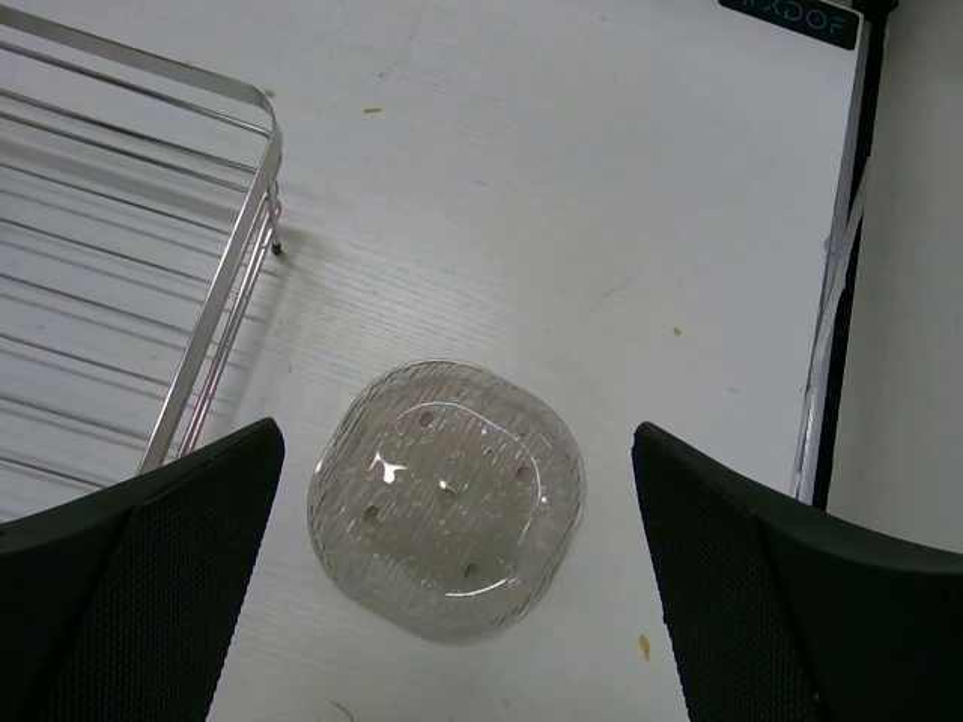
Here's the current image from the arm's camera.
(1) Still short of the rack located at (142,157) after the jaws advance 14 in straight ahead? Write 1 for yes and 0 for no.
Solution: 0
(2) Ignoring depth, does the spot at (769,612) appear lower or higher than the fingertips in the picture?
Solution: lower
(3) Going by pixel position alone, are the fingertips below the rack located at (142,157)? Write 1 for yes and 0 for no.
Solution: 1
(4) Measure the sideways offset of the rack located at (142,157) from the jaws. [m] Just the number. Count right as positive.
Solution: -0.204
